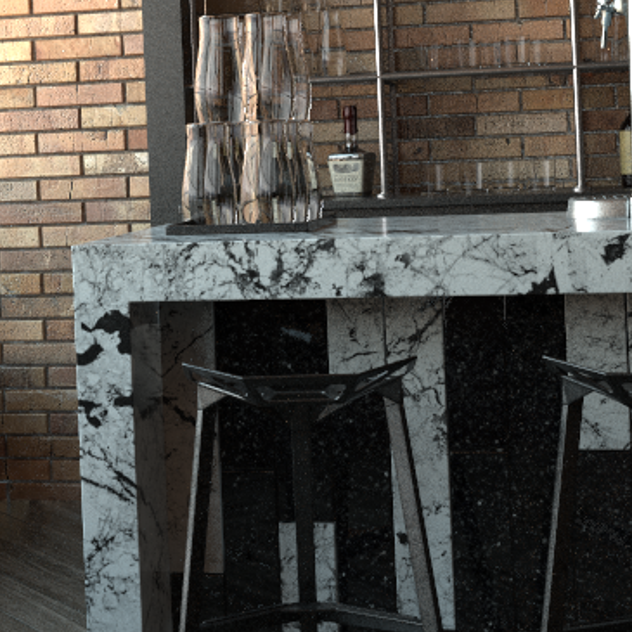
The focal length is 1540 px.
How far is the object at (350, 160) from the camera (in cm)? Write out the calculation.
Endpoints: (352, 104), (352, 197)
Physical size ≈ 28.5 cm
Size in pixels = 197 − 104 = 93 px
Distance from the camera = focal length × physical size ÷ size in pixels = 1540 × 28.5 ÷ 93 = 471.9 cm
